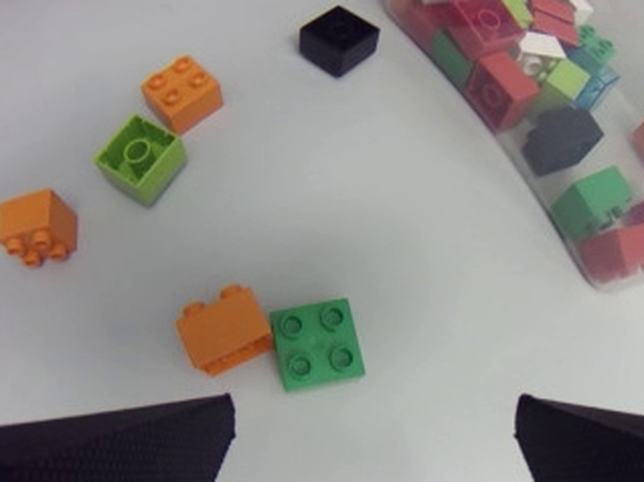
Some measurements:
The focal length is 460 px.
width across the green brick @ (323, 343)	3 cm
